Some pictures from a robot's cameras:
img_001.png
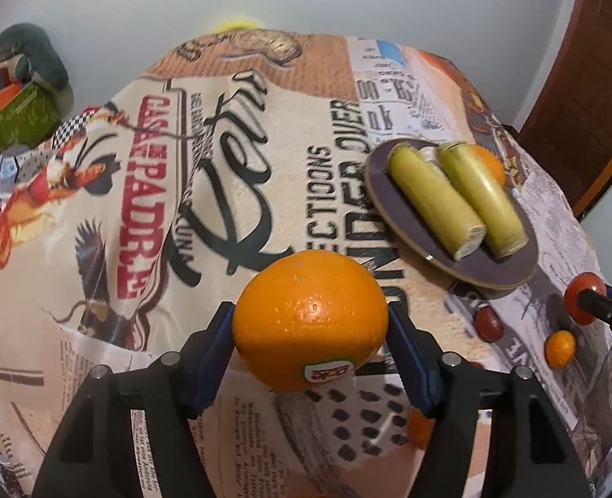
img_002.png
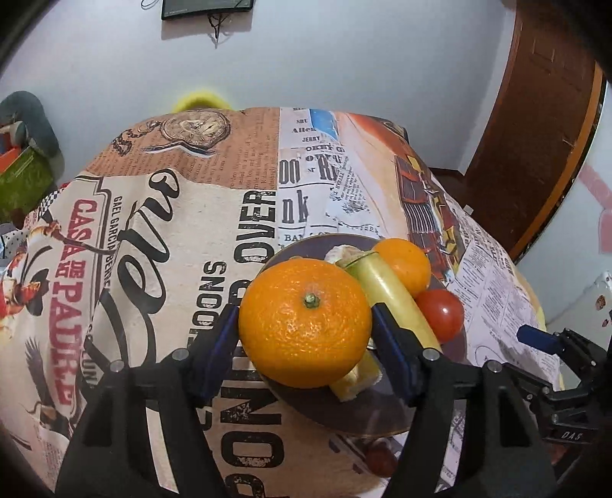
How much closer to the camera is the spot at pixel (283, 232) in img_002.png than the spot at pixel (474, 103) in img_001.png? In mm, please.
115 mm.
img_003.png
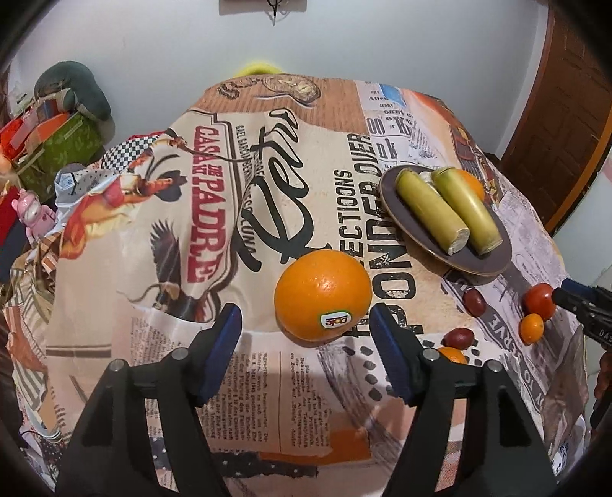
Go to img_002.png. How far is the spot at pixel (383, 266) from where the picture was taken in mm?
~160 mm.
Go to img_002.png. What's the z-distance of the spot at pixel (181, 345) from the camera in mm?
~149 mm.
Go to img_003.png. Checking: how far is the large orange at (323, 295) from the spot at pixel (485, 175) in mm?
~426 mm.
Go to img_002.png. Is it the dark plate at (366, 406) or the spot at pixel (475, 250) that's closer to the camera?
The dark plate at (366, 406).
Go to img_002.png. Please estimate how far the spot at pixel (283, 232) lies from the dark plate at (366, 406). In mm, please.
~187 mm.
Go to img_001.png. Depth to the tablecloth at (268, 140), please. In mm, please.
~250 mm.
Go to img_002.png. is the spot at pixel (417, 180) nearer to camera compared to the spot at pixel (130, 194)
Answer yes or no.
No.
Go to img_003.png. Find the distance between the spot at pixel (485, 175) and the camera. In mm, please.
~339 mm.
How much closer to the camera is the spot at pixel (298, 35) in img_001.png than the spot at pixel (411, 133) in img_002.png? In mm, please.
991 mm.
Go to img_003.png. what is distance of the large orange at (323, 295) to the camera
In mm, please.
~130 mm.
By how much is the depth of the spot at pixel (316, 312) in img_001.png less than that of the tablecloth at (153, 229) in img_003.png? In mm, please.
91 mm.
